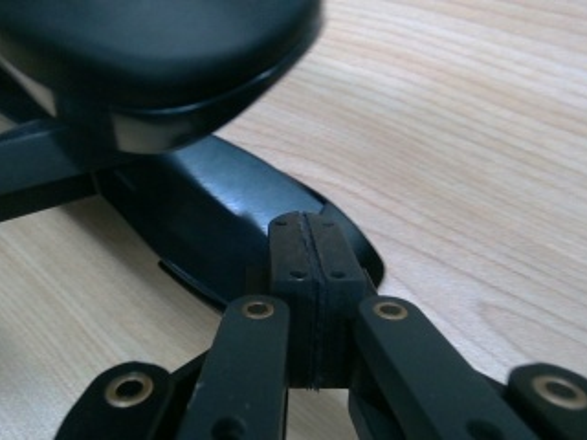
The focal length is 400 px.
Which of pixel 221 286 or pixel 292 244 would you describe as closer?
pixel 292 244

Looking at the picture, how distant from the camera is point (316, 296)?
0.207 feet

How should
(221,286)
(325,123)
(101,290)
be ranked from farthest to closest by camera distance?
(325,123), (101,290), (221,286)

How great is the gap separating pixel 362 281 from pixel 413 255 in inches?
2.86

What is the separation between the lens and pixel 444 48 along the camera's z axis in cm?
16.6

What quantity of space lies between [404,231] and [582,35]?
0.109 metres

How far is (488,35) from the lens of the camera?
166mm

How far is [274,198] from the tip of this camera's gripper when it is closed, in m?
0.020

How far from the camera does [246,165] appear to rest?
0.450ft

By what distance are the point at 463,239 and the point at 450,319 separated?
2.7 centimetres

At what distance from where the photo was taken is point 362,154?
14.9 cm

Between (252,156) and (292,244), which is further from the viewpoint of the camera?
(252,156)

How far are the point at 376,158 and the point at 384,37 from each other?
6.2 centimetres

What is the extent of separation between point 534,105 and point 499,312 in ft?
0.260

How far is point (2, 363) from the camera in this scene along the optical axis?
0.423ft

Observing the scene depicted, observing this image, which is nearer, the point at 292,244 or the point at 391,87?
the point at 292,244

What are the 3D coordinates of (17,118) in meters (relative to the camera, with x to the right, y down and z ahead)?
(-0.114, -0.042, 0.157)

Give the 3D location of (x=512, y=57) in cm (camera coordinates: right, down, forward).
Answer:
(8.5, -6.3, 16.0)

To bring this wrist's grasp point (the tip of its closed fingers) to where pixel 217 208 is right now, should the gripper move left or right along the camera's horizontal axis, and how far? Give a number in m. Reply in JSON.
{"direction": "left", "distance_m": 0.026}

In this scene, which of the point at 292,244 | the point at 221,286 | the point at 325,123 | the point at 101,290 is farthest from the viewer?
the point at 325,123

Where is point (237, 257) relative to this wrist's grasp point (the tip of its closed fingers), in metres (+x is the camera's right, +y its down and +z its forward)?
(-0.018, 0.005, 0.003)

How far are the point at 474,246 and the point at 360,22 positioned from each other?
0.111 m

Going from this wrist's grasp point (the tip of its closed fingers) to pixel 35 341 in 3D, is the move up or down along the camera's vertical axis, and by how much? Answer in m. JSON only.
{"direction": "down", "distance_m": 0.036}

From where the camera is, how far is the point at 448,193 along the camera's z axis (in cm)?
13.8

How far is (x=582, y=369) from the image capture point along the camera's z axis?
0.368ft

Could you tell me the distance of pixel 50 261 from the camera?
0.144 meters

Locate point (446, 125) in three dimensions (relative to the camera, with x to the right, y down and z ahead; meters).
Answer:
(0.056, -0.035, 0.150)
